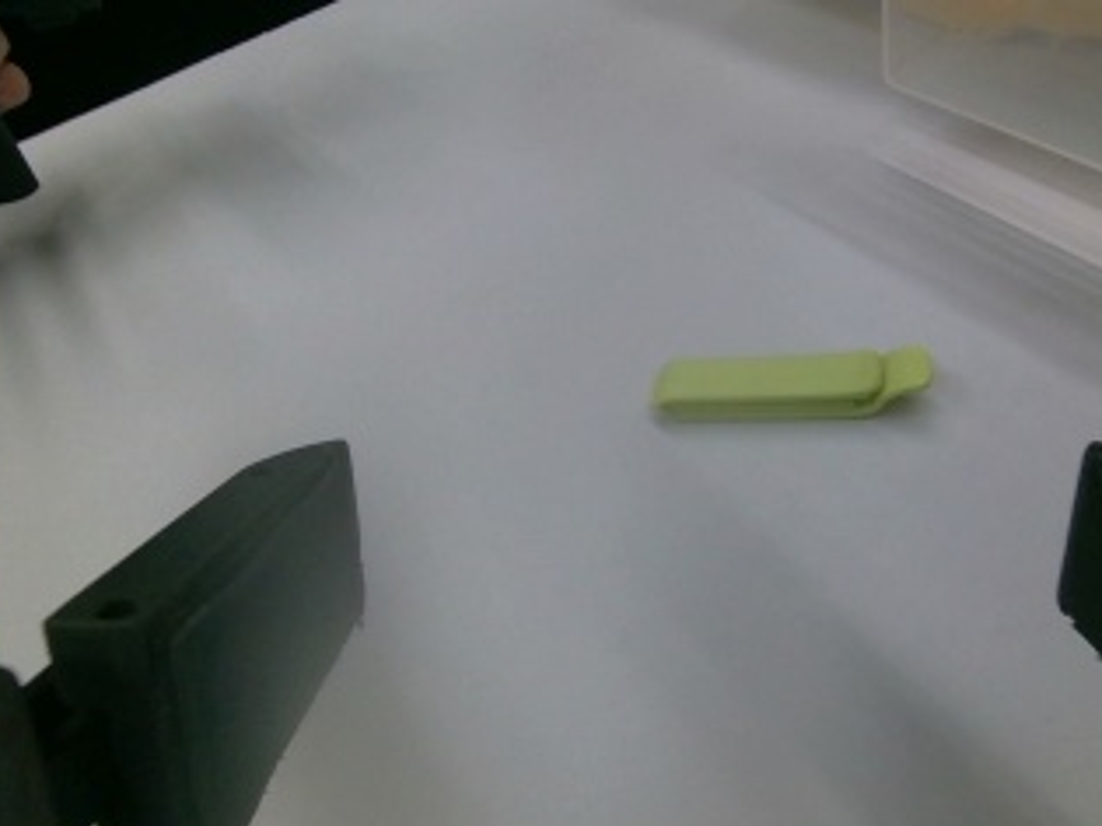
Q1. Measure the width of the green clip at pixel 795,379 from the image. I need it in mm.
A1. 15mm.

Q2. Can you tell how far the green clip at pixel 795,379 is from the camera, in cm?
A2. 18.2cm.

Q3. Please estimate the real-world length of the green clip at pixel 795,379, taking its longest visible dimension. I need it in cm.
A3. 6.6cm.

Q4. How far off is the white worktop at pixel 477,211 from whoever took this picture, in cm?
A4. 27.4cm.

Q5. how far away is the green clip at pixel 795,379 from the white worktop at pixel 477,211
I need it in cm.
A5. 14.8cm.

